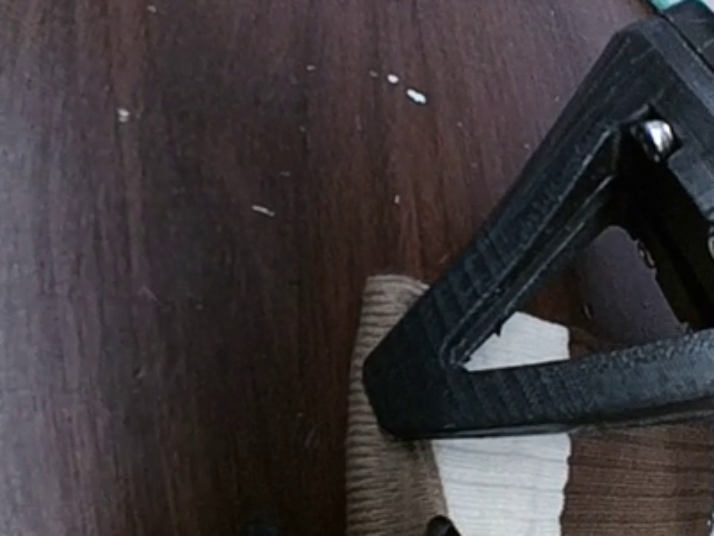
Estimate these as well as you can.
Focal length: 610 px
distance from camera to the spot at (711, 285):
9 cm
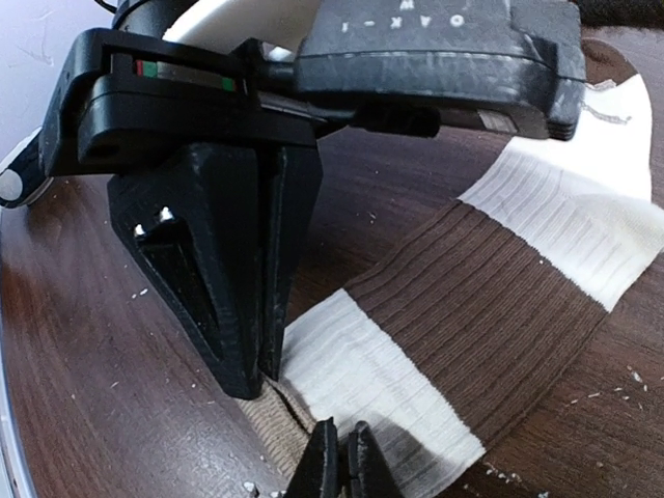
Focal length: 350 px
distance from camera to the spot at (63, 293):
19 cm
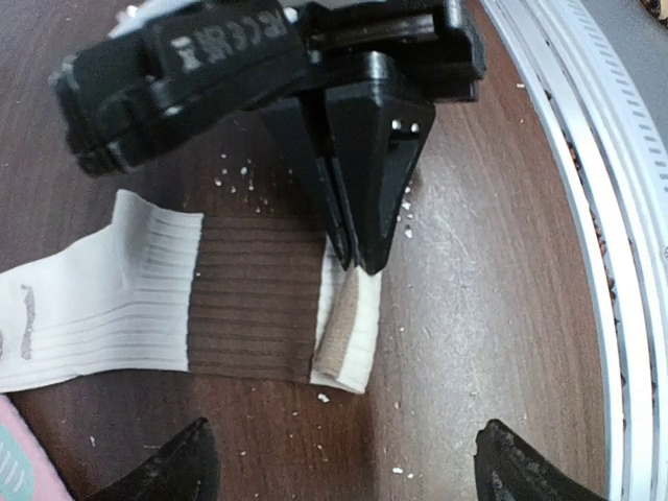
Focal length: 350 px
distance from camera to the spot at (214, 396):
15 cm
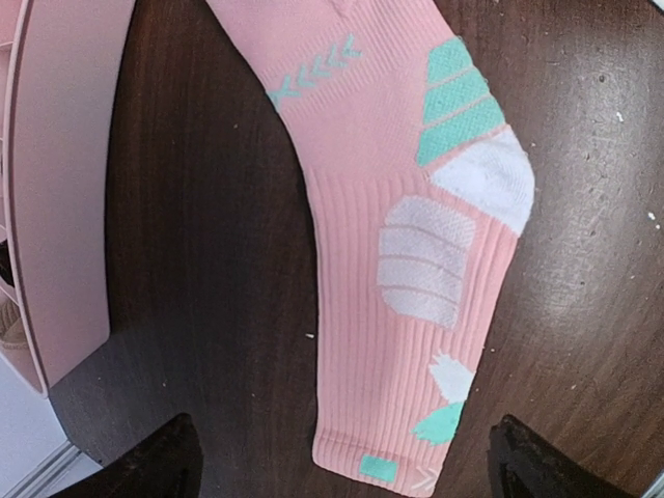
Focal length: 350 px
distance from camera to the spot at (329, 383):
19 cm
